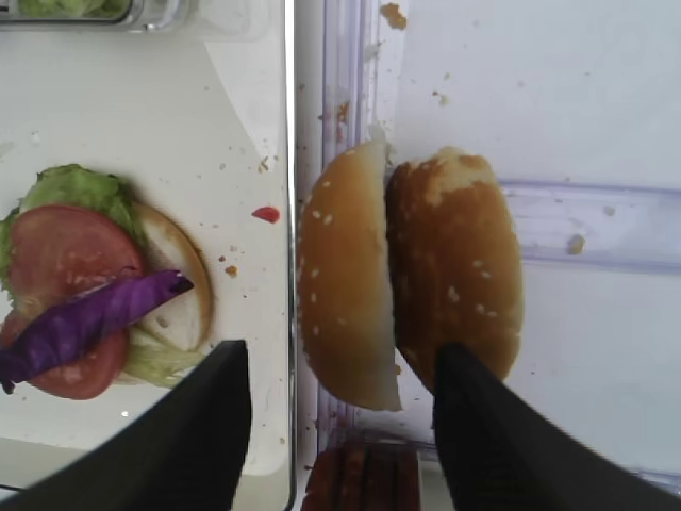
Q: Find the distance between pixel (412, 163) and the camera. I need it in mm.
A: Approximately 161 millimeters.
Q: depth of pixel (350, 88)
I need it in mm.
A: Around 206 millimeters.
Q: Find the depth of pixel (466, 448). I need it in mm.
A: 94 millimeters from the camera.
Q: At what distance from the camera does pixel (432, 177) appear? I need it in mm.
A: Estimated at 146 millimeters.
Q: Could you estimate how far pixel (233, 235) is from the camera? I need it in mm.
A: That's 232 millimeters.
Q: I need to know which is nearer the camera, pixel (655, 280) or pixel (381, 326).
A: Closer: pixel (381, 326)
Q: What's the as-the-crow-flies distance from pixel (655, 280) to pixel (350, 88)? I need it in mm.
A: Somewhere around 143 millimeters.
